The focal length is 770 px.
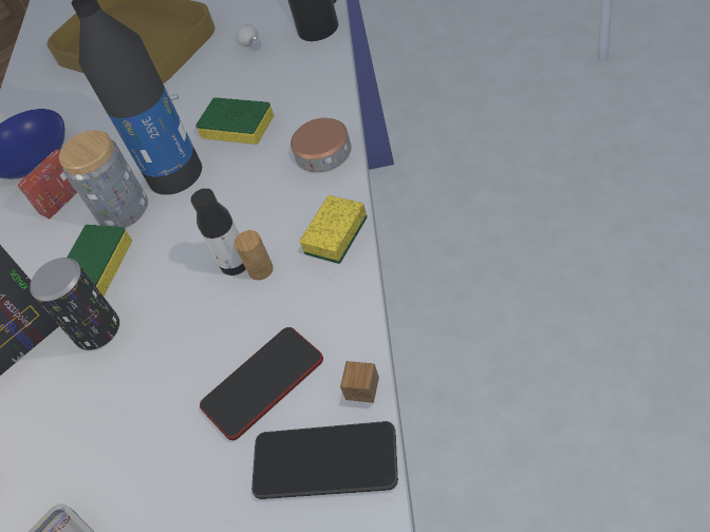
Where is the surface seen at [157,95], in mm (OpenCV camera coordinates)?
(-268, -232, 1041)

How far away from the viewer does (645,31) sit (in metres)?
2.307

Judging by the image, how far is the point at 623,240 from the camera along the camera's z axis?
1.869m

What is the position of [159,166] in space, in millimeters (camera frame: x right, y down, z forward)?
(-284, -145, 1108)

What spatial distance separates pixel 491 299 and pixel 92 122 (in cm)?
99.1

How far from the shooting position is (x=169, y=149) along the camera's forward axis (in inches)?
43.13

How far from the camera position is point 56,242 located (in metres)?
1.141

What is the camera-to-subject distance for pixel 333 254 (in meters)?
0.997

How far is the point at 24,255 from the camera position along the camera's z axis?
1136mm

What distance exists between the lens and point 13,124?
1.293 meters

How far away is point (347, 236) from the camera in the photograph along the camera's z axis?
1.007 m

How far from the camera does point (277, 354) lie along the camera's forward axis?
3.057 ft

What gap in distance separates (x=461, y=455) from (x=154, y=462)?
2.880ft

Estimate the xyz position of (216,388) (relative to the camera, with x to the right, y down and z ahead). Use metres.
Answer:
(-0.166, 0.147, 0.918)
